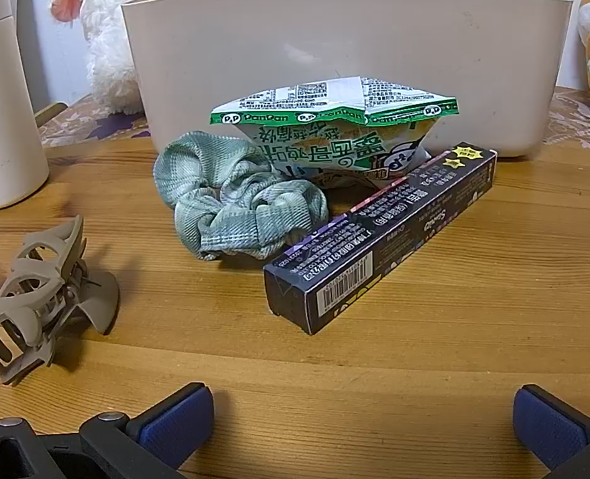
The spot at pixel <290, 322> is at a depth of 0.177 m.
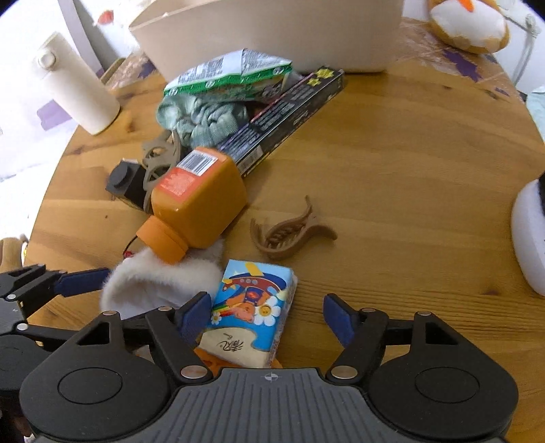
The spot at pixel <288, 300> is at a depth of 0.149 m.
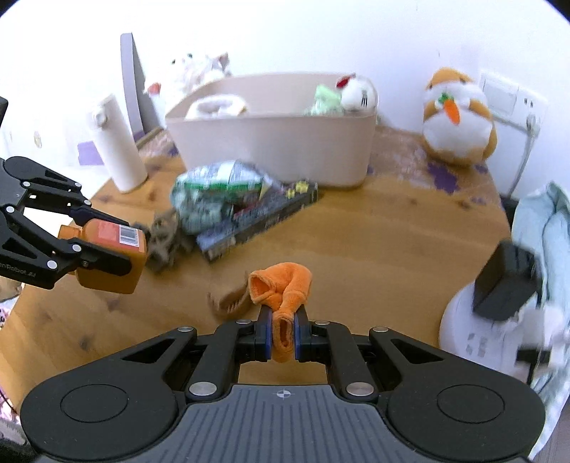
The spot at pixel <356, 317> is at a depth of 0.232 m.
